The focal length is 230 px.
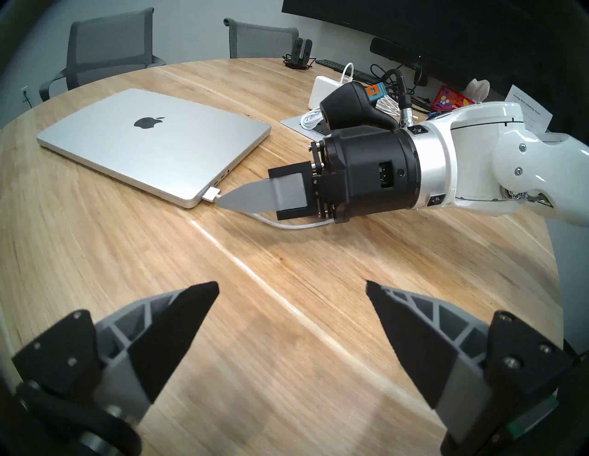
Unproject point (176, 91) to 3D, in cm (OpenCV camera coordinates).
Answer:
(-25.3, -29.3, 44.0)

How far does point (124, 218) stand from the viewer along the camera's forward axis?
0.199m

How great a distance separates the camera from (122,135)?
0.261 metres

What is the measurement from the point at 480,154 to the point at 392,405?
211 millimetres

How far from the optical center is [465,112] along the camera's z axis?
0.165 meters

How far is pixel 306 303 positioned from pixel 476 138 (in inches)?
7.91

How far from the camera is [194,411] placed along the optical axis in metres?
0.117

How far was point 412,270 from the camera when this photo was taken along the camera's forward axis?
0.234 m

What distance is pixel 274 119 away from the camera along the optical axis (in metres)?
0.424

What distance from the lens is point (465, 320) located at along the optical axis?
62 millimetres

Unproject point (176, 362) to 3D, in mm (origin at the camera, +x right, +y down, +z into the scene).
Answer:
(-42, 49, 74)

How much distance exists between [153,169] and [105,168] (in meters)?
0.055

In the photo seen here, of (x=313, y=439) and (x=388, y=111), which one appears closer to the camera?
(x=313, y=439)

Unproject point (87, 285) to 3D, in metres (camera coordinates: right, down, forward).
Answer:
(-0.162, 0.046, 0.149)

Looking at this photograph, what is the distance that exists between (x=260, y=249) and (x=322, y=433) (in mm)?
149

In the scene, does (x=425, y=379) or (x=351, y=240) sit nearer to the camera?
(x=425, y=379)

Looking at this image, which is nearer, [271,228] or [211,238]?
[211,238]

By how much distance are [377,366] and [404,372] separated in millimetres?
24

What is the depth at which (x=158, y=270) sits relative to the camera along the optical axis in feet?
0.571

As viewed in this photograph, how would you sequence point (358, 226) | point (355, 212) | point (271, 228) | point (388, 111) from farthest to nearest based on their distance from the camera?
point (388, 111) > point (358, 226) > point (271, 228) > point (355, 212)

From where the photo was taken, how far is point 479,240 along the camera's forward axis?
30.4 centimetres

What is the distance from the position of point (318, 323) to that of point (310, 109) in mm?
490

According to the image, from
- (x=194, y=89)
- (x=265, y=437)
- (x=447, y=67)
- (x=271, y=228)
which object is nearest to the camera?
(x=265, y=437)
